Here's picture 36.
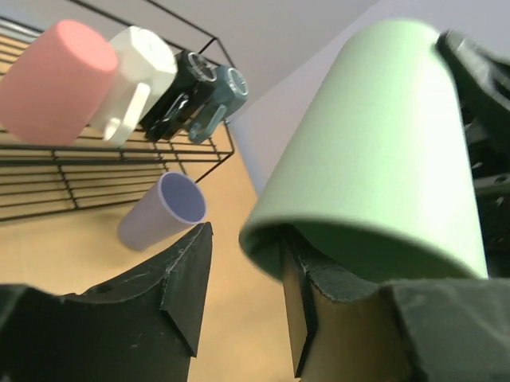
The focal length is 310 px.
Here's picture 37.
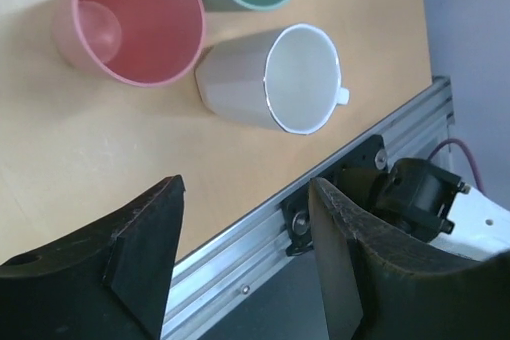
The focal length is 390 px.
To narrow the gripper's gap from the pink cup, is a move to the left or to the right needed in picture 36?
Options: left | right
left
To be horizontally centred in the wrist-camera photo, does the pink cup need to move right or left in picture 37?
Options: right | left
right
